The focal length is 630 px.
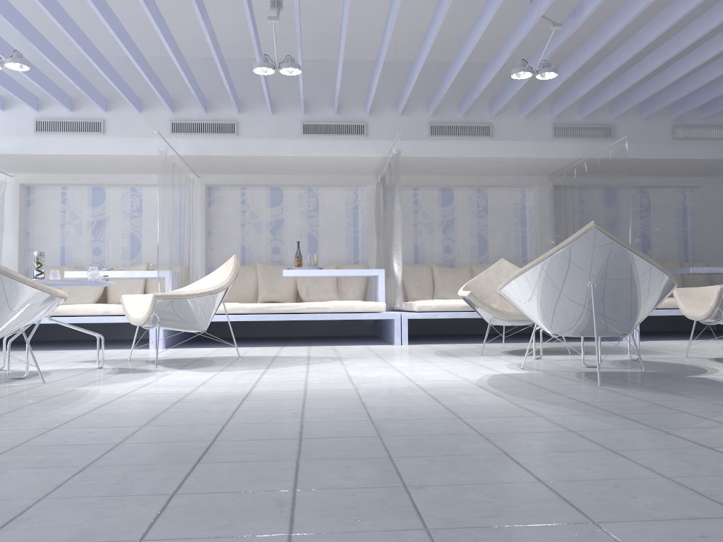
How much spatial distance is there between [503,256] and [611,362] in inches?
169

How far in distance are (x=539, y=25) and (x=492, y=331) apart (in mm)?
3622

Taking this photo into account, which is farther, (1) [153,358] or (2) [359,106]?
(2) [359,106]

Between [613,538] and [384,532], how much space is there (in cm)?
37

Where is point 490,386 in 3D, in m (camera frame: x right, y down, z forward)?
(0.59, 0.53, 2.86)

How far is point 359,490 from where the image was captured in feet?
4.19

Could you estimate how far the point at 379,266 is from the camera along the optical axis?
7.41 m

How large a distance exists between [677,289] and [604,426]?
2.82m

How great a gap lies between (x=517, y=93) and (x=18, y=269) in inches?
244

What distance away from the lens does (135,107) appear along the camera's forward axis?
6538 mm

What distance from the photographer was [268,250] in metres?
7.92

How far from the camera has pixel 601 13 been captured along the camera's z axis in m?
5.87

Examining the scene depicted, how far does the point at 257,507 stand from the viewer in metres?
1.18

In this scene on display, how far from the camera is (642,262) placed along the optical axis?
2.95 meters

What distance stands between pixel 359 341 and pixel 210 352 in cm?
183

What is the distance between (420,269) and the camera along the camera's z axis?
7790 millimetres

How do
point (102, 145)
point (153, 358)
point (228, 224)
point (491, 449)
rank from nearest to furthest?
point (491, 449)
point (153, 358)
point (102, 145)
point (228, 224)

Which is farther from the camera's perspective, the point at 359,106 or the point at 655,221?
the point at 655,221

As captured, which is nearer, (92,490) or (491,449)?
(92,490)

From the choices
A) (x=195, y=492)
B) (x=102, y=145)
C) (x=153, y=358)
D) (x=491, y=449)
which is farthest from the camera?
(x=102, y=145)

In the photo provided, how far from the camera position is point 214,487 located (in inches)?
51.8

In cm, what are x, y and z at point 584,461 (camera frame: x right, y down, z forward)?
(53, 45, 149)

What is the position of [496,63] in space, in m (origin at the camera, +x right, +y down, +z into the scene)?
(1.20, -1.85, 5.57)
